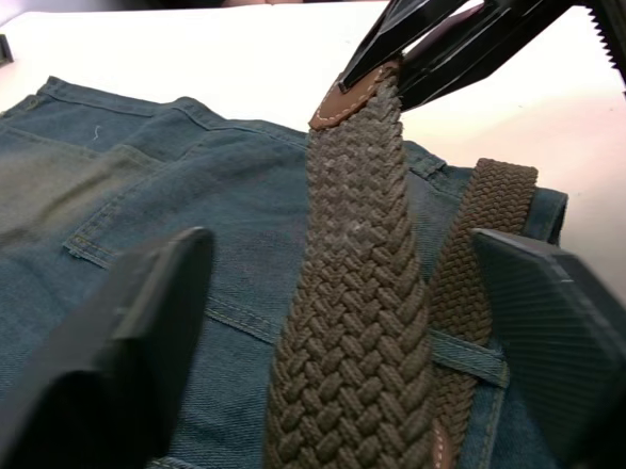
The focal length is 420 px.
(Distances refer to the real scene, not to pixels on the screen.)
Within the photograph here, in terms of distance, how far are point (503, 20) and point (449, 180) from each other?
13.9 centimetres

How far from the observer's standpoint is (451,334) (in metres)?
0.174

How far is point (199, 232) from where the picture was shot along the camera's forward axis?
9.2 cm

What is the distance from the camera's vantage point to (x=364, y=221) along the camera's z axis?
0.321ft

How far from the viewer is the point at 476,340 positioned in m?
0.169

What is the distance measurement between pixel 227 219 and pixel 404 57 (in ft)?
0.527

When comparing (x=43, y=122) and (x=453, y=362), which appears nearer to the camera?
(x=453, y=362)

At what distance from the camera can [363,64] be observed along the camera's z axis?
131 millimetres

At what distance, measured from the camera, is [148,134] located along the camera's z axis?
0.355 metres

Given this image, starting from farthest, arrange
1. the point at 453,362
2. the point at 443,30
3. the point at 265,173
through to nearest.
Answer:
the point at 265,173 > the point at 453,362 > the point at 443,30

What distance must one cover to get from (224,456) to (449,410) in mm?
85

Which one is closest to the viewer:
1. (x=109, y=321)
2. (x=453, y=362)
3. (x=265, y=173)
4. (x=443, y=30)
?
(x=109, y=321)

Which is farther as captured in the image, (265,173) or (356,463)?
(265,173)

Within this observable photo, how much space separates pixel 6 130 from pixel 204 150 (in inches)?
8.13

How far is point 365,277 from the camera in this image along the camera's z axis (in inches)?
3.44

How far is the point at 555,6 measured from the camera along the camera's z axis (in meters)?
0.129

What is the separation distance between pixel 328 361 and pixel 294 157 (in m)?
0.240

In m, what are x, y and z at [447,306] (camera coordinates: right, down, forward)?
(0.058, 0.031, 0.183)

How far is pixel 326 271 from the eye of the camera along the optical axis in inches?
3.70

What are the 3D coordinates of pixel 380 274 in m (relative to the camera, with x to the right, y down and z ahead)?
(0.014, 0.008, 0.086)

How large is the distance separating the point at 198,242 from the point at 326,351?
35mm

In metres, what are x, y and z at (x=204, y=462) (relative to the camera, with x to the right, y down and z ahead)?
(-0.040, 0.084, 0.157)
